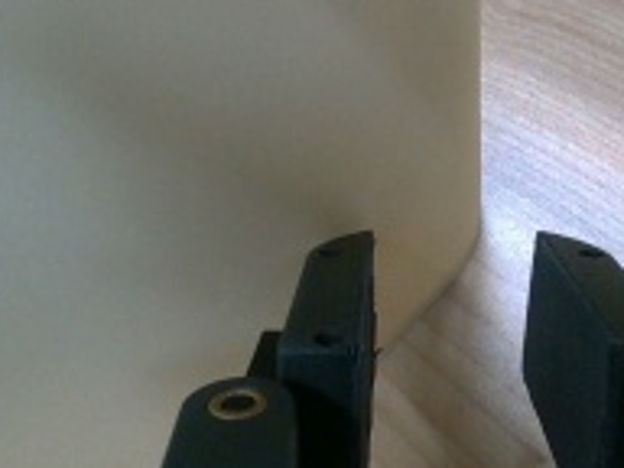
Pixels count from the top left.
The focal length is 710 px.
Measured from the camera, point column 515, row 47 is 0.176m away.
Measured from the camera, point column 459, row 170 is 0.131m away.
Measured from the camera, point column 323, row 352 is 0.074m away.
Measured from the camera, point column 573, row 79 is 0.166m away.
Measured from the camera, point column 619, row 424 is 0.072m away.
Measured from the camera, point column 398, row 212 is 0.131m away.
